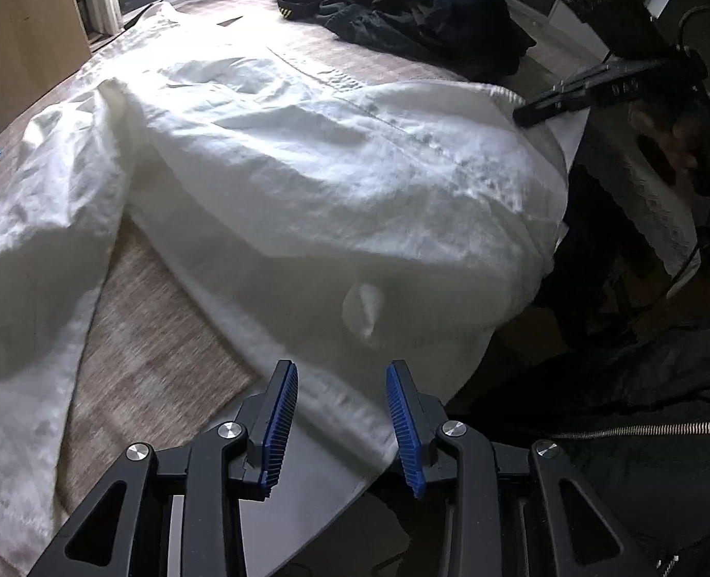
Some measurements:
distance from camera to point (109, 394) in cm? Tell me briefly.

14.8 centimetres.

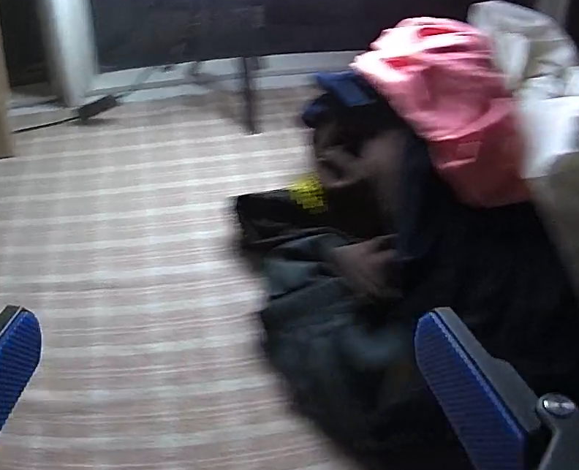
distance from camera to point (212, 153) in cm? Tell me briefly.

55.1 centimetres.

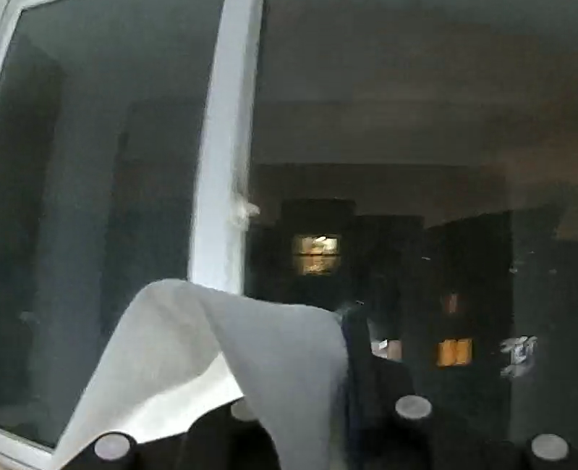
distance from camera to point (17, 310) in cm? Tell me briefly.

75.8 centimetres.

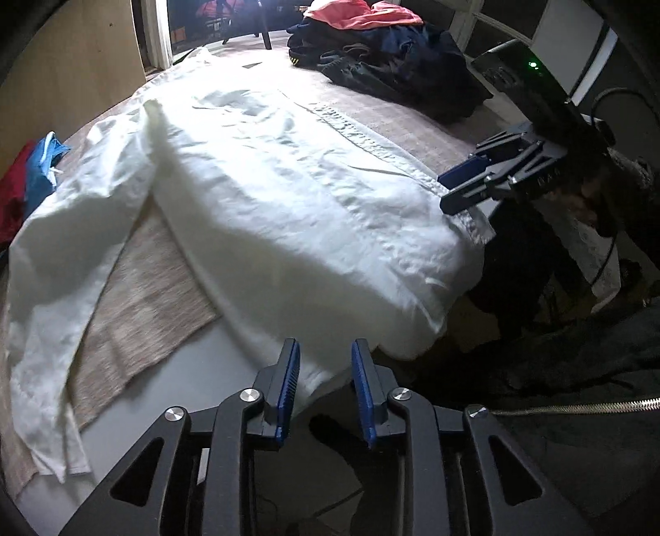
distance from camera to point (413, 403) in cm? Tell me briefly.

7.0 centimetres.

